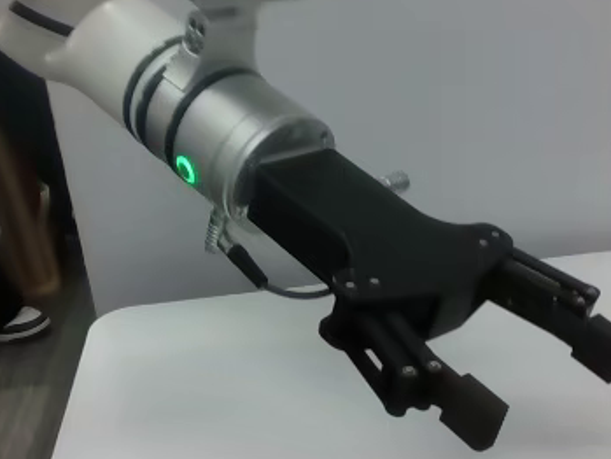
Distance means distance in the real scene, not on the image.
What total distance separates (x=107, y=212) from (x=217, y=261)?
0.089 meters

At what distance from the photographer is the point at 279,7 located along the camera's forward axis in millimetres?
704

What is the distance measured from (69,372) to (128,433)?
157.9cm

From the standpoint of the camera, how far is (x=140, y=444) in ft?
1.930

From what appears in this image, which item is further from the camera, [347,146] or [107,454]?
[347,146]

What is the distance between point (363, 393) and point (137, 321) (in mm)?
187

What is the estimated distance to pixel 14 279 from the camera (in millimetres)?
2499

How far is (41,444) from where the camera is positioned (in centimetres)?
190.1

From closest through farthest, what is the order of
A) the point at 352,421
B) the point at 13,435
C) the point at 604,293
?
the point at 352,421
the point at 604,293
the point at 13,435

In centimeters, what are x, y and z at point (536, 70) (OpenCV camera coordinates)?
(15.4, -10.6, 71.7)

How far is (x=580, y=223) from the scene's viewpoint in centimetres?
76.2

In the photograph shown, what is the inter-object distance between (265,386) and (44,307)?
187.2 centimetres

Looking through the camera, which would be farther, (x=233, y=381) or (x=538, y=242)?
(x=538, y=242)

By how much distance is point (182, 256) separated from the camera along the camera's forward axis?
0.791m

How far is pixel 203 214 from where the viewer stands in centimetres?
77.6

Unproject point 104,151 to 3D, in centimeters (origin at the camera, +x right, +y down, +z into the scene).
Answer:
(-14.5, -5.6, 76.1)

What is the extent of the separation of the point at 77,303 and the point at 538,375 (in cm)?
191.8

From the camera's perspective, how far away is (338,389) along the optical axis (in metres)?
0.612

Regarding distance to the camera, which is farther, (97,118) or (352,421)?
(97,118)

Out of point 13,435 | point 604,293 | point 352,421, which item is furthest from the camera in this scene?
point 13,435

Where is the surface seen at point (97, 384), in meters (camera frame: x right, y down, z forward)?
(-0.128, 0.096, 0.650)

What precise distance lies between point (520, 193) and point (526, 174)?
15 mm

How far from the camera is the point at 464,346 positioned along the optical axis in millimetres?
640
